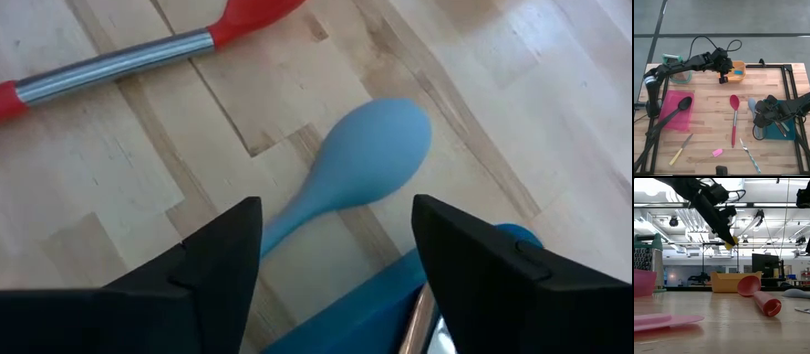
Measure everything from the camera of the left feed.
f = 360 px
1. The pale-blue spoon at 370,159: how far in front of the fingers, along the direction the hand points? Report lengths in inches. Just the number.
4.2
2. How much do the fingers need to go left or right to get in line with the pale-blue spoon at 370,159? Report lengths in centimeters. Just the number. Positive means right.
2.5
